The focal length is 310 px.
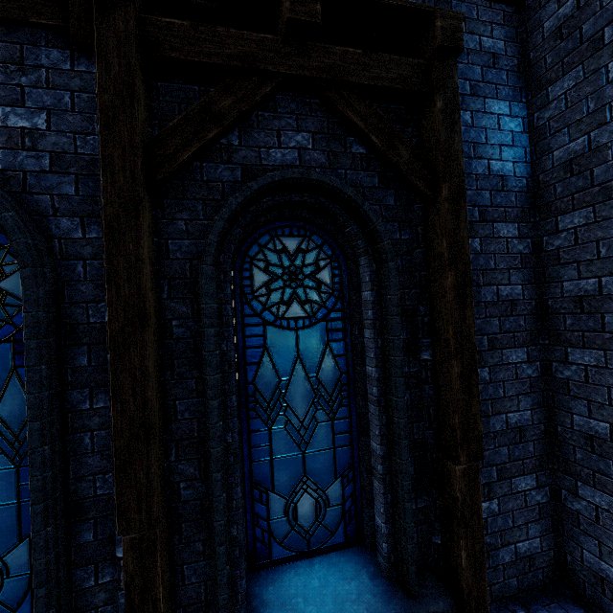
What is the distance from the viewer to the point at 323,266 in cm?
352

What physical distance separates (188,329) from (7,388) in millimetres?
1711

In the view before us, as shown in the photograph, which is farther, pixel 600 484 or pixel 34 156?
pixel 600 484

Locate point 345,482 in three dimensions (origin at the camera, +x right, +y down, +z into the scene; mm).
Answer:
(443, 2007, 3500)

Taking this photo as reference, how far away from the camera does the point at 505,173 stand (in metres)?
3.70

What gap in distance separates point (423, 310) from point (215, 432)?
2371 millimetres

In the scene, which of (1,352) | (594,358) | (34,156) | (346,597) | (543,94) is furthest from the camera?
(543,94)

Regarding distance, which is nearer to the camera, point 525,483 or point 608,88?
point 608,88

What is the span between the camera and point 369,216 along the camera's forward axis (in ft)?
9.67

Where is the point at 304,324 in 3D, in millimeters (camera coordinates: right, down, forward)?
(-27, 199, 3447)

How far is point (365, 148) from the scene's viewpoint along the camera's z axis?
326 cm

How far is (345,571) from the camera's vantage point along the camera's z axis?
10.6ft

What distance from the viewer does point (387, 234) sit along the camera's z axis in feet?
9.93

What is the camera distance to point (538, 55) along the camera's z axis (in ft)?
11.9

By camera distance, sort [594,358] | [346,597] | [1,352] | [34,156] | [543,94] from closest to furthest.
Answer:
[34,156] → [1,352] → [346,597] → [594,358] → [543,94]

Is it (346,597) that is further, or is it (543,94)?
(543,94)

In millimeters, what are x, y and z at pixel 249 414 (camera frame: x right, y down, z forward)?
(-608, 1149, 3270)

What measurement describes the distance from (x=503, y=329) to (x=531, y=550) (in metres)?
2.61

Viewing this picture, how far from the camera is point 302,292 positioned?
3.45 m

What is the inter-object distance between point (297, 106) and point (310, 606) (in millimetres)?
4850

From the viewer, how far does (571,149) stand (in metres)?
3.35

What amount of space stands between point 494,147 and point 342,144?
195cm

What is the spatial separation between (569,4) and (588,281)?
2.98 m
